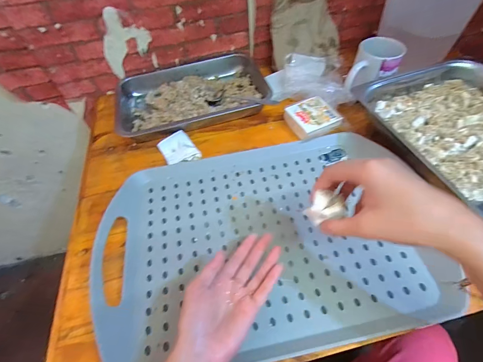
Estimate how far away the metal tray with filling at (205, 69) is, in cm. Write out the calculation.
Edge pixels: (115, 120), (268, 83)
Physical span ≈ 33.7 cm
Span in pixels = √((268 − 115)² + (120 − 83)²) = 157 px
Focal length ≈ 260 px
Distance = focal length × physical span / span in pixels = 260 × 33.7 / 157 = 55.8 cm
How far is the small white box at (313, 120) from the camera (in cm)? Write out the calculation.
Edge pixels: (289, 127), (333, 108)
Physical span ≈ 9.1 cm
Span in pixels = √((333 − 289)² + (127 − 108)²) = 48 px
Distance = focal length × physical span / span in pixels = 260 × 9.1 / 48 = 49.3 cm
